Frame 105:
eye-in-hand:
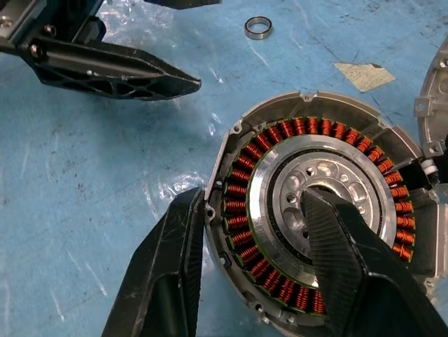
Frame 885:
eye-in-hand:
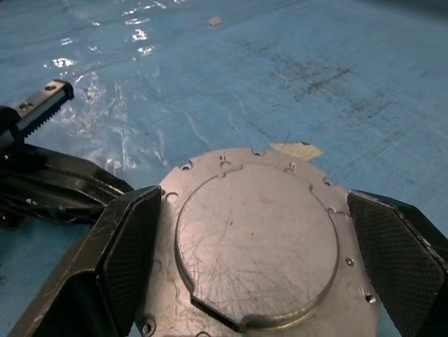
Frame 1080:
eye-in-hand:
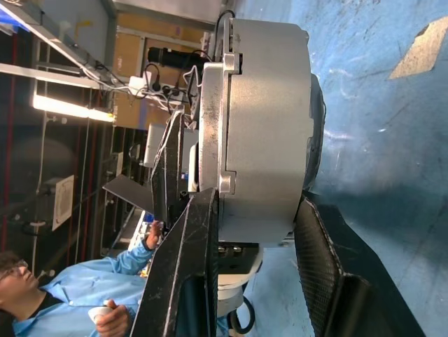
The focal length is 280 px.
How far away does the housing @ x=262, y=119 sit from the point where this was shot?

3.3 inches

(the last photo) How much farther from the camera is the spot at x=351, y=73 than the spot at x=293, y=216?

3.4 inches

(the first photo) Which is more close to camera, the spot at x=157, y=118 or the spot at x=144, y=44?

The spot at x=157, y=118

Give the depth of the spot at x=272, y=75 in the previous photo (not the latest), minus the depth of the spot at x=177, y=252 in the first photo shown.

7.8 inches

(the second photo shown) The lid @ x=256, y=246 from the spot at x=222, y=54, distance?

10.4 inches

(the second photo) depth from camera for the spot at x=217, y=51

12.2 inches

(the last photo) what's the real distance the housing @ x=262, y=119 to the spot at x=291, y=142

0.4 inches

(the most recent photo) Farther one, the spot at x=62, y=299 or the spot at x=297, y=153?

The spot at x=62, y=299

